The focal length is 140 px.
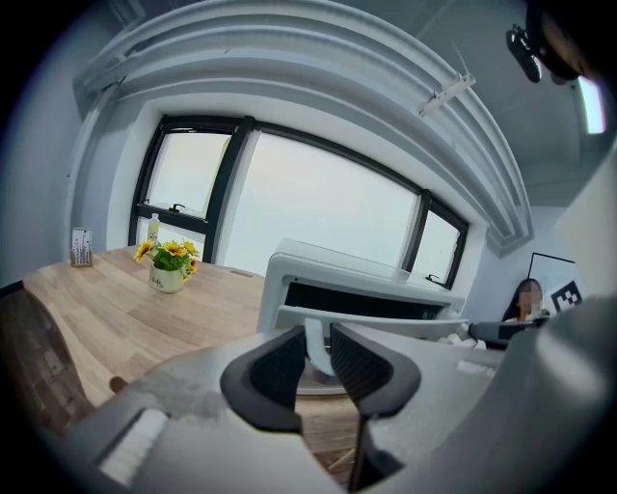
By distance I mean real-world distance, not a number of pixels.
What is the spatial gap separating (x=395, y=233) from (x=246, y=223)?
1.28 m

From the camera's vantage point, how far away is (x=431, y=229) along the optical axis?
123.8 cm

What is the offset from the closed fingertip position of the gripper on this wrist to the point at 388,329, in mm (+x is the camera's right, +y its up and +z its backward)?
(73, -31, -23)

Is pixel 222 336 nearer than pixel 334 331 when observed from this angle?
No

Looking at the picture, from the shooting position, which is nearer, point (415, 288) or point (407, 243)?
point (415, 288)

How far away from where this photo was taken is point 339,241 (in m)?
1.15

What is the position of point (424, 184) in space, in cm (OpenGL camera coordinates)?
(101.9, 59.7, -105.9)

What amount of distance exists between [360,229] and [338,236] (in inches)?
7.70

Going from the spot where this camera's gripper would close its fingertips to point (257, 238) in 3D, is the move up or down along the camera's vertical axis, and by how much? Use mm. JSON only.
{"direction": "up", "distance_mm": 142}

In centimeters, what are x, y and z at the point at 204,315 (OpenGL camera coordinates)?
(-31.1, -19.0, -34.3)

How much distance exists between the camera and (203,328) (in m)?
0.30

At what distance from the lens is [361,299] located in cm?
19.9

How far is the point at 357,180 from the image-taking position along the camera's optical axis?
108.9 centimetres

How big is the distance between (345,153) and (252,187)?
0.77 m

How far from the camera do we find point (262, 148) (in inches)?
37.23

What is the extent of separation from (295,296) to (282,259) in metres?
0.06

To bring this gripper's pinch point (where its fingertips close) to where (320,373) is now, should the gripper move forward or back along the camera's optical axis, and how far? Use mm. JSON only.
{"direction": "back", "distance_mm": 23}

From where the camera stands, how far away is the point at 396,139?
2.476 ft

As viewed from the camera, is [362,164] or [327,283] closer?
[327,283]

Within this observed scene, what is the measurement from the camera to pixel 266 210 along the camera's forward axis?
103.9 centimetres

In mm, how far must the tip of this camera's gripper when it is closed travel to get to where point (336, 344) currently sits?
25

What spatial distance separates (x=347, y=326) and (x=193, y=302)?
504mm

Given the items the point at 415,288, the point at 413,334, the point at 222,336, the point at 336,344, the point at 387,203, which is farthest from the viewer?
the point at 387,203

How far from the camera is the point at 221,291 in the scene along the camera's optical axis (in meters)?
0.50

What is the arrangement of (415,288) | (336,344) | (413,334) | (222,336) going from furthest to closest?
(222,336) → (415,288) → (413,334) → (336,344)

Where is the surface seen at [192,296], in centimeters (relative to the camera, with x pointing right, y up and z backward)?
(-40.6, -15.7, -39.6)

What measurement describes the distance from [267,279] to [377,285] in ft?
0.45
